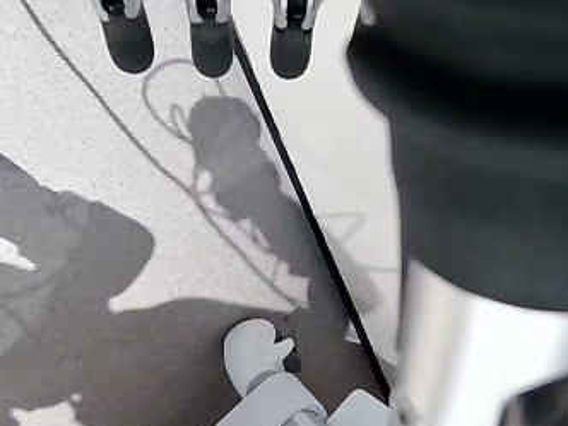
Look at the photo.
From the camera, how far is pixel <158, 207> in mm? Format: JSON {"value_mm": 698}
closer to camera: pixel <108, 230> or pixel <5, 41>? Format: JSON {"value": "pixel <5, 41>"}
Is pixel <361, 269> further away from the camera than pixel <17, 202>? Format: JSON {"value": true}
Judge whether pixel <36, 110> lies more than 430 millimetres away from the camera. Format: JSON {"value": true}
